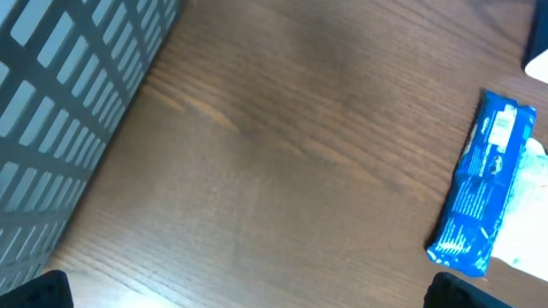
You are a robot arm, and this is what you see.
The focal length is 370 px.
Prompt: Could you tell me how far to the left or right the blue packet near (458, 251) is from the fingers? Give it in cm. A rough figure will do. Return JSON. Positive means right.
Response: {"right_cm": 21}

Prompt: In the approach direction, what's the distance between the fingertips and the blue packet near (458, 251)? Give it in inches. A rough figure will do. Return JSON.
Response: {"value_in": 9}

